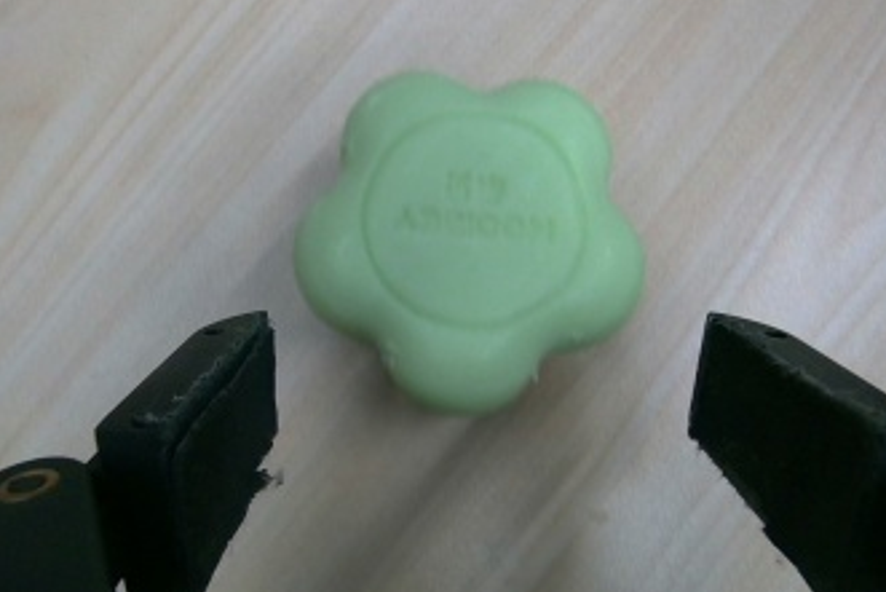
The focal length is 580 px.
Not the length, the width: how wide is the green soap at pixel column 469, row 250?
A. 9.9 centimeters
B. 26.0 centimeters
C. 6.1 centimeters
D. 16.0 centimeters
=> C.
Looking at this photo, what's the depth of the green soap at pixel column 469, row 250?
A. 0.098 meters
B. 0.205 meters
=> A.
